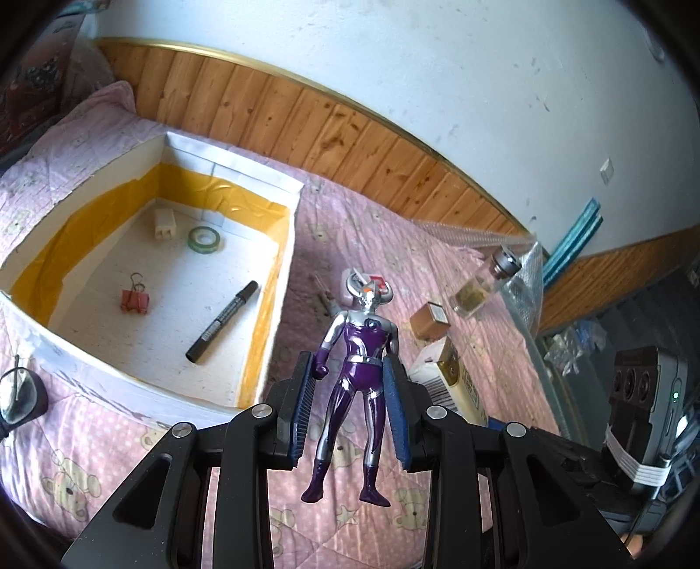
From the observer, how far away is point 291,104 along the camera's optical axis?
0.532 metres

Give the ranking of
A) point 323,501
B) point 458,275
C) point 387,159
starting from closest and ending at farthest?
point 323,501 < point 387,159 < point 458,275

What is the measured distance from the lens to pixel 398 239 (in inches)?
26.40

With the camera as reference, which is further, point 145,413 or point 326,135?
point 326,135

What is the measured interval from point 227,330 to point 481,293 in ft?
1.708

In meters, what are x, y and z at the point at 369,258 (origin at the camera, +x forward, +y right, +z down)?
(0.542, 0.046, -0.065)

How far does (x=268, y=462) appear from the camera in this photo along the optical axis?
65mm

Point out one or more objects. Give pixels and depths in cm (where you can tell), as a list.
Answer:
- bedspread (110,442)
- marker (222,322): 27.0 cm
- plug (164,223): 29.5 cm
- red clip (134,300): 22.3 cm
- box (280,280): 21.1 cm
- tape roll (204,239): 33.7 cm

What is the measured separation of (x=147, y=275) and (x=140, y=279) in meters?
0.011

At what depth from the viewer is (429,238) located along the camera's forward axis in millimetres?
799

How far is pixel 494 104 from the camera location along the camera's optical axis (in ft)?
1.754

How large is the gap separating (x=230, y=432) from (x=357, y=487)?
23.7 centimetres

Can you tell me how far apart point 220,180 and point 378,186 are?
497 mm

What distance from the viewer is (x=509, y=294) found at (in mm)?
910

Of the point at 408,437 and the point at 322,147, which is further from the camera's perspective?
the point at 322,147

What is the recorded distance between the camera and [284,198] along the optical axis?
1.153 feet

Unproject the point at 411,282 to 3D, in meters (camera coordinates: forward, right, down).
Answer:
(0.561, 0.137, -0.016)

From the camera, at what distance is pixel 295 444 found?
6.9cm
